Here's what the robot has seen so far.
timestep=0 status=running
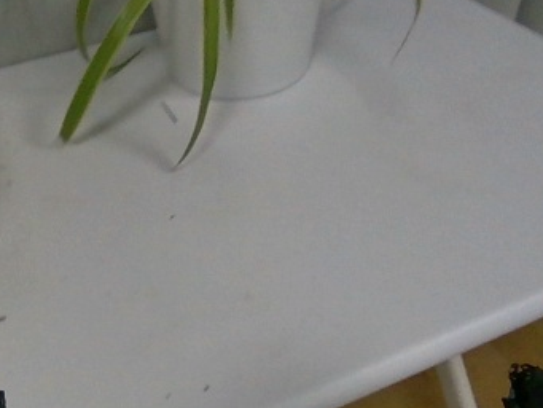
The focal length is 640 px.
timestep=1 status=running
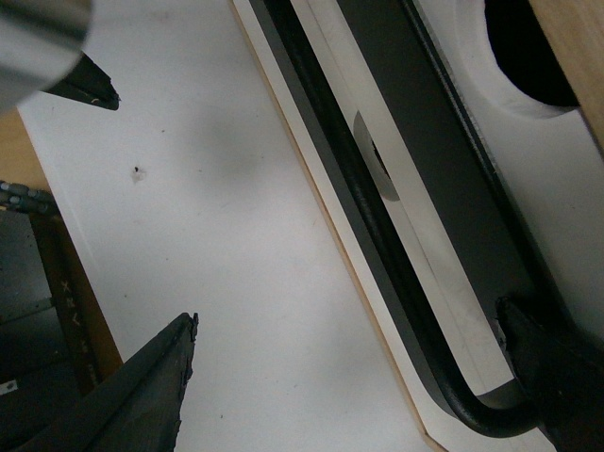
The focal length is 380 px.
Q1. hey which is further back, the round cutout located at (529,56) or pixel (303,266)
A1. Pixel (303,266).

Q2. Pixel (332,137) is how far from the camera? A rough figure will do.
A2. 10 centimeters.

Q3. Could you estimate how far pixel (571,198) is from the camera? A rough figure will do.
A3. 8 centimeters.

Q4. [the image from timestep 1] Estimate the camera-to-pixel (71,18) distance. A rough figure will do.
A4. 8 centimeters.

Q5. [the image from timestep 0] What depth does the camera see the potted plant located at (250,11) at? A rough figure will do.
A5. 51 centimeters.

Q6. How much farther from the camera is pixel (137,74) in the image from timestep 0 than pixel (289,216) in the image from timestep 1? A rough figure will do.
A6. 35 centimeters.

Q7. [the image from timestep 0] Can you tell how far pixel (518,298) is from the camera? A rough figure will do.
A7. 41 centimeters.

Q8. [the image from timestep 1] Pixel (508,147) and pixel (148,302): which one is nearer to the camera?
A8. Pixel (508,147).

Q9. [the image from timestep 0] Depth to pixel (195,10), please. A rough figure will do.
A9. 51 centimeters.

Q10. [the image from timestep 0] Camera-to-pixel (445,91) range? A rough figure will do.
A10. 59 centimeters.

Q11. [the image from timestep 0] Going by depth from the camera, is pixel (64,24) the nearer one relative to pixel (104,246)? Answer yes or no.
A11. No.

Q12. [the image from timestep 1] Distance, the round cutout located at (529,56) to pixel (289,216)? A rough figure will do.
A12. 19 centimeters.

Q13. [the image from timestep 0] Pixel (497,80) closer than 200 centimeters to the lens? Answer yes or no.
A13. Yes.

